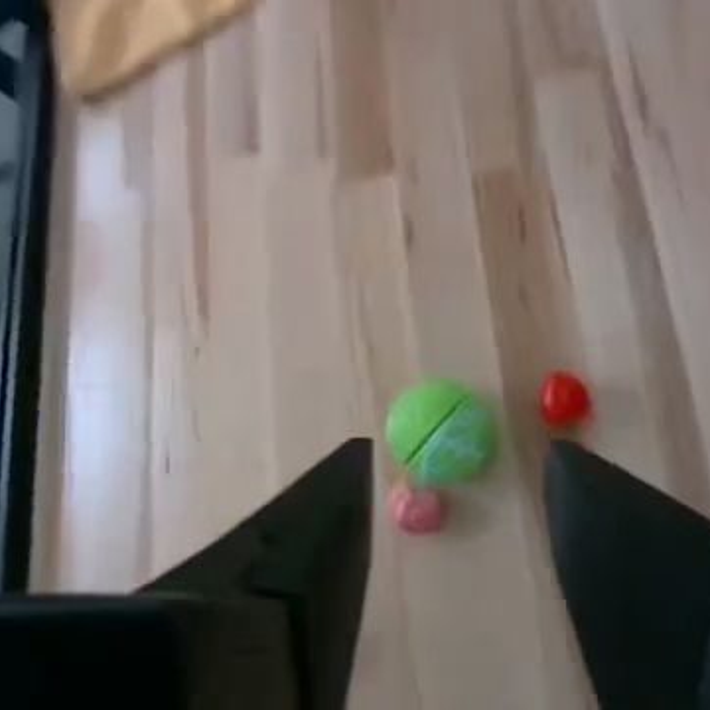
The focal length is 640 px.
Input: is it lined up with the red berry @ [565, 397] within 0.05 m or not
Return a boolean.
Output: false
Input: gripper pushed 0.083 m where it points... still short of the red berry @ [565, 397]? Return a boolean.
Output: true
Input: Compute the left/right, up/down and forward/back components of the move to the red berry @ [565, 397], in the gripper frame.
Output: 0.059 m to the right, 0.061 m down, 0.175 m forward
